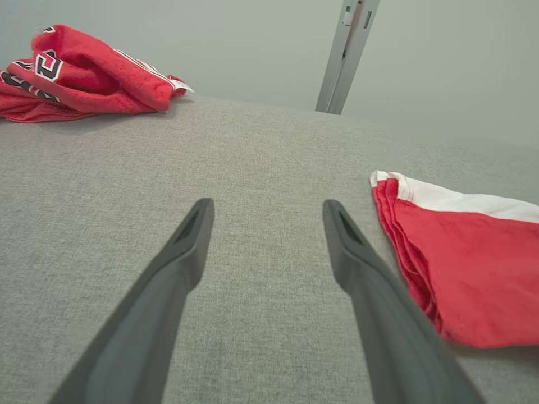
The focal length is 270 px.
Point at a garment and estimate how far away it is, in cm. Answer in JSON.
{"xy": [81, 80], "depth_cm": 28.3}
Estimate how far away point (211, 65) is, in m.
0.688
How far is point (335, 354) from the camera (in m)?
0.162
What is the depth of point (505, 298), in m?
0.170
